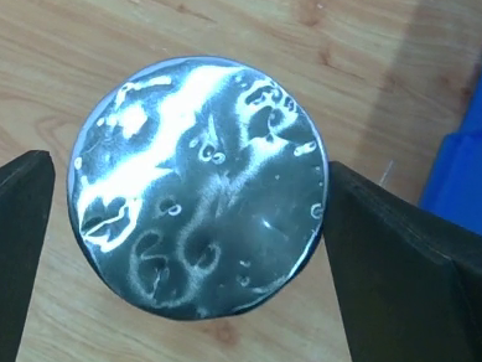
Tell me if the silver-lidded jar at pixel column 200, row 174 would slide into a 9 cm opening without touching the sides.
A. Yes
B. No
A
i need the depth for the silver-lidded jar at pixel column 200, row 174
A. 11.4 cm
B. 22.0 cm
A
